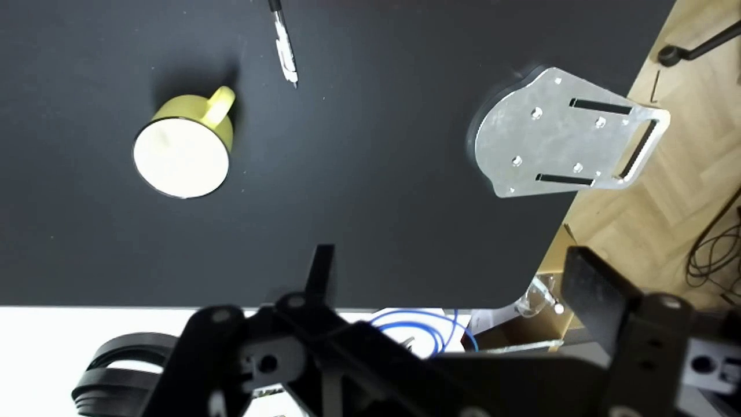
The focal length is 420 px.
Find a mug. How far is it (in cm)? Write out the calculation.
Location: (181, 151)
Opposite edges: (179, 197), (185, 95)
Size in pixels = √((185 - 179)² + (197 - 95)²) = 102 px
Actual size ≈ 11.4 cm
Distance from the camera = focal length × actual size / size in pixels = 420 × 11.4 / 102 = 46.9 cm
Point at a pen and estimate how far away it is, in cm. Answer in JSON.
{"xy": [281, 42], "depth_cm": 47.7}
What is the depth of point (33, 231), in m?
0.558
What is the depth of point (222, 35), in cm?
46.4
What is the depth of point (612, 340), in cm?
13.0
